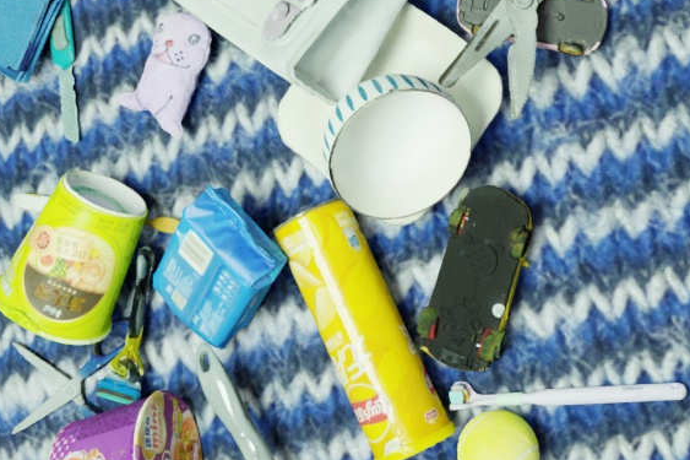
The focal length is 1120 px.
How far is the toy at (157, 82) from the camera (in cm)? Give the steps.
Edges: (192, 15), (137, 111)
Physical span across the view ≈ 10.0 cm
Span in the image = √((192 - 137)² + (111 - 15)²) = 111 px
Distance = focal length × physical span / span in the image = 1120 × 10.0 / 111 = 100.9 cm
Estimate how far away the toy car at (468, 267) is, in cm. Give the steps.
Edges: (505, 189), (449, 366)
Physical span across the view ≈ 15.1 cm
Span in the image = √((505 - 449)² + (366 - 189)²) = 186 px
Distance = focal length × physical span / span in the image = 1120 × 15.1 / 186 = 90.9 cm
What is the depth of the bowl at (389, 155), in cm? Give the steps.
Edges: (323, 142), (475, 142)
Physical span across the view ≈ 12.0 cm
Span in the image = 475 - 323 = 152 px
Distance = focal length × physical span / span in the image = 1120 × 12.0 / 152 = 88.4 cm
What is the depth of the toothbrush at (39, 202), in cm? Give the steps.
Edges: (11, 200), (177, 225)
Physical span across the view ≈ 15.7 cm
Span in the image = √((177 - 11)² + (225 - 200)²) = 168 px
Distance = focal length × physical span / span in the image = 1120 × 15.7 / 168 = 104.7 cm
